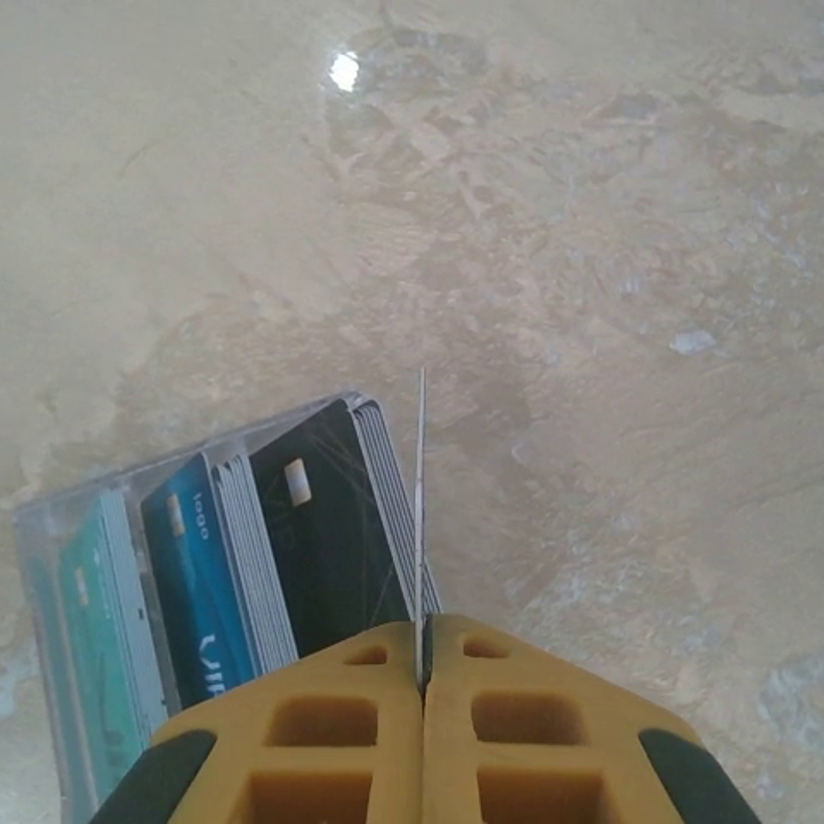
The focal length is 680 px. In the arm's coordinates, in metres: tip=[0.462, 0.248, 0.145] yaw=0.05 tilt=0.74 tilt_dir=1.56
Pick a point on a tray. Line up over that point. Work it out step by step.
Tray: at (48, 636)
Going straight down, the gripper lands at: (410, 618)
Error right in the image ≈ -0.110 m
Error up in the image ≈ -0.004 m
Image right, in the arm's axes = (cos(yaw), sin(yaw)) = (cos(0.05), sin(0.05)) = (0.999, 0.050)
Image up, in the arm's axes = (-sin(yaw), cos(yaw)) = (-0.050, 0.999)
Move = error right × image right + error up × image up = -0.110 × (0.999, 0.050) + (-0.004) × (-0.050, 0.999) = (-0.110, -0.009) m
New position = tip + move = (0.462, 0.248) + (-0.110, -0.009) = (0.352, 0.239) m
Distance to move = √((-0.110)² + (-0.009)²) = 0.110 m
Lined up before moving (within 0.02 m)? 0.110 ≥ 0.02, so no
